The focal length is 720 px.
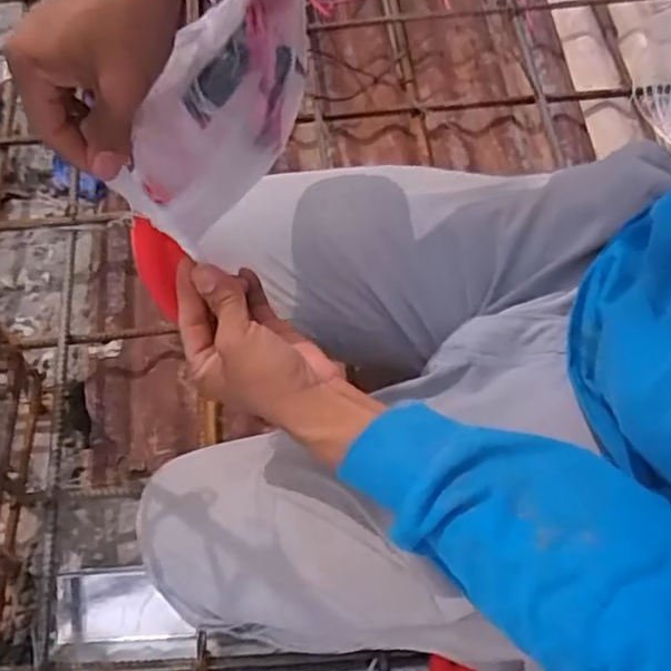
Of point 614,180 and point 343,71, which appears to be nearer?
point 614,180

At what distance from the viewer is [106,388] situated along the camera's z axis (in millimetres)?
812

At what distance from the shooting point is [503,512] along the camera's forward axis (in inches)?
14.58

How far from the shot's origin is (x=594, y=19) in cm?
104.0

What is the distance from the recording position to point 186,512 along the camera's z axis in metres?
0.56

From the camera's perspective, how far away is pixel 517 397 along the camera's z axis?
48.1cm

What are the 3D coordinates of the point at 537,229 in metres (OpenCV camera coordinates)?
(0.144, -0.075, 0.522)

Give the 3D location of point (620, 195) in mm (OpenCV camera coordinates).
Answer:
(199, -97, 515)

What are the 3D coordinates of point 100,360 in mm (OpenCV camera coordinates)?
(-277, 30, 837)

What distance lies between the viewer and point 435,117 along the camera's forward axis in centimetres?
99.9

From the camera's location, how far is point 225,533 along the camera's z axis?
0.52 m

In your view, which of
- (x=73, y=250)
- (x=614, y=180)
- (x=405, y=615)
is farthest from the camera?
(x=73, y=250)

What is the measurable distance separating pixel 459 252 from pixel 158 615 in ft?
1.47

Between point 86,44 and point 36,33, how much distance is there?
2.5 centimetres

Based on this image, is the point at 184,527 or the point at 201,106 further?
the point at 184,527

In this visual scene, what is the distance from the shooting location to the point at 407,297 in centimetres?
53.1

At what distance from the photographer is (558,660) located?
0.35 metres

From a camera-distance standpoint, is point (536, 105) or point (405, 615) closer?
point (405, 615)

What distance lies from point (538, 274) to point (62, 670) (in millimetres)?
528

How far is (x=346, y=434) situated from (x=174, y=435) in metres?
0.41

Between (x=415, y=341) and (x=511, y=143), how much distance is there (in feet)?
1.83

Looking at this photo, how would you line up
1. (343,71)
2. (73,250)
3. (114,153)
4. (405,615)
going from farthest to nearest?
(343,71), (73,250), (405,615), (114,153)

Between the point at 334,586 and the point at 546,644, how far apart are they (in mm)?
162
